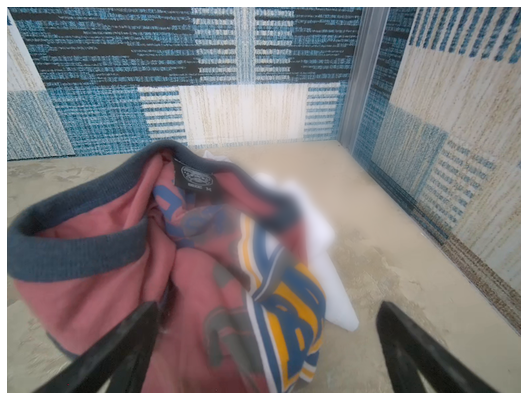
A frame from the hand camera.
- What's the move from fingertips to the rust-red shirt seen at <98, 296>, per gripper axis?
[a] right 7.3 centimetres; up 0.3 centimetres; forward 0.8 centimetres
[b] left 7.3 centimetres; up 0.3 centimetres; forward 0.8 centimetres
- b
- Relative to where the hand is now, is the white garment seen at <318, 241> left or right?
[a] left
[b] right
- b
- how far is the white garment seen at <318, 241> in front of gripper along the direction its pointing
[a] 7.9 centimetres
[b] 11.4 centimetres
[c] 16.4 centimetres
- b
